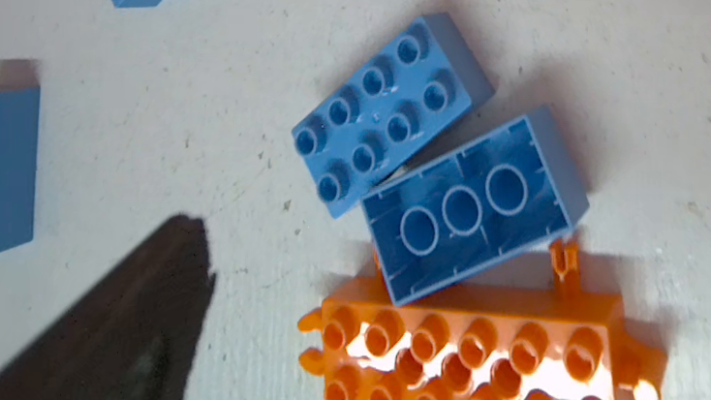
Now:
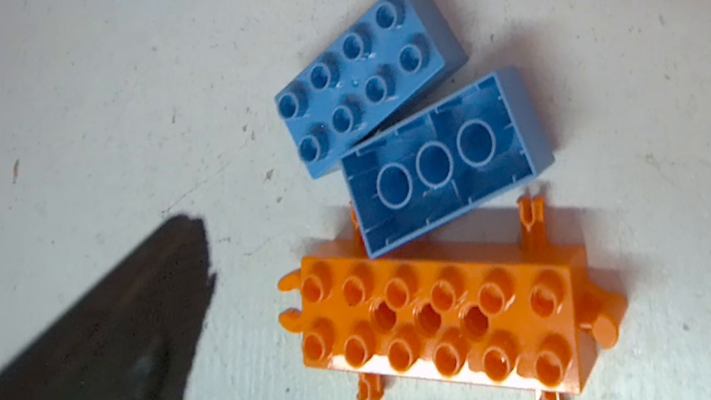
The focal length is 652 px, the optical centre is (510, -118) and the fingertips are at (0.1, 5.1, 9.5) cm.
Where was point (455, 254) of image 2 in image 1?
[484, 301]
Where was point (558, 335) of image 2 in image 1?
[595, 399]
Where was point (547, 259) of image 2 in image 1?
[583, 313]
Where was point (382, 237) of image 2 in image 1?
[406, 284]
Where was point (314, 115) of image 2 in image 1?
[333, 151]
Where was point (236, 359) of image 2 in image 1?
[256, 395]
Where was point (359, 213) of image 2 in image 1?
[382, 257]
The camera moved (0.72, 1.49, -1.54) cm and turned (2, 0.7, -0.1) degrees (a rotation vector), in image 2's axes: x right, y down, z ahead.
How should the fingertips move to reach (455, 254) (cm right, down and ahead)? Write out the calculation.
Same point in image 1: (484, 301)
Lens distortion: small
Without the rotation = (484, 301) rotated by (-2, -0.7, 0.1) degrees = (475, 334)
Shift in y = 334 − 254 = 80 px
Pixels from centre = 334 − (-118) = 452 px
Depth = (focal length × move down − pixels from centre × move ahead) ÷ shift = (652 × 1.49 − 452 × (-1.54)) ÷ 80 = (971.48 − (-696.08)) ÷ 80 = 1667.56 ÷ 80 = 20.8 cm
Right of the camera ≈ -1.8 cm
Down from the camera ≈ 11.0 cm
From the fingertips = (right, down, depth) − fingertips = (-1.8, 11.0, 20.8) − (0.1, 5.1, 9.5) = (-1.9, 5.9, 11.3) cm
Between the fingers? no
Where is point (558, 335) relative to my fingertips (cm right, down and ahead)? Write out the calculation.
Same point in image 1: (595, 399)
Lens distortion: small
Without the rotation = (595, 399) rotated by (-2, -0.7, 0.1) degrees = (588, 436)
Shift in y = 436 − 335 = 101 px
Pixels from centre = 436 − (-118) = 554 px
Depth = (focal length × move down − pixels from centre × move ahead) ÷ shift = (652 × 1.49 − 554 × (-1.54)) ÷ 101 = (971.48 − (-853.16)) ÷ 101 = 1824.64 ÷ 101 = 18.1 cm
Right of the camera ≈ 1.3 cm
Down from the camera ≈ 11.8 cm
From the fingertips = (right, down, depth) − fingertips = (1.3, 11.8, 18.1) − (0.1, 5.1, 9.5) = (1.2, 6.7, 8.6) cm
Between the fingers? no
